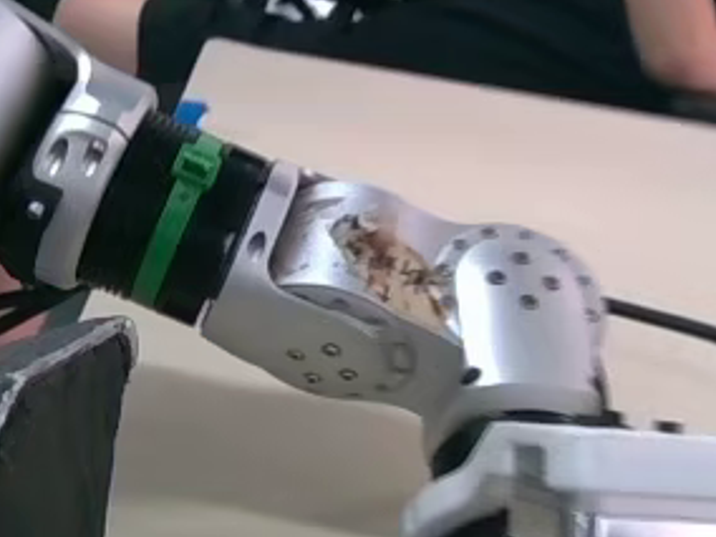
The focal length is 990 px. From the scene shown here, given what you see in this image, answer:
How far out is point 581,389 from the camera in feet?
0.89

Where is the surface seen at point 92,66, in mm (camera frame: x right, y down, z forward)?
(-77, -59, 291)

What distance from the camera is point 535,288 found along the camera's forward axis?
0.29 metres

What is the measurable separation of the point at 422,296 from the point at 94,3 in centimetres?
76.7

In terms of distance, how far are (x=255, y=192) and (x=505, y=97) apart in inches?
16.45

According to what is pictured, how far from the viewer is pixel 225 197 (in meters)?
0.29

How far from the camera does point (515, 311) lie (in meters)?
0.28

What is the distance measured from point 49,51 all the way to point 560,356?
0.561 ft

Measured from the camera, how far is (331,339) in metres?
0.29

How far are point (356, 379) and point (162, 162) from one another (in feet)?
0.28

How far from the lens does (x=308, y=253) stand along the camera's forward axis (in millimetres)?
284

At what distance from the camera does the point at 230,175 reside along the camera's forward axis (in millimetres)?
288

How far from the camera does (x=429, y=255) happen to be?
0.30 m

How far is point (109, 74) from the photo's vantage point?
0.29m

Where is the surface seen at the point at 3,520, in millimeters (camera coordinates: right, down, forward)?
(-25, 18, 72)

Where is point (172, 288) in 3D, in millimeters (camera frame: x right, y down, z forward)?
(-53, 6, 290)
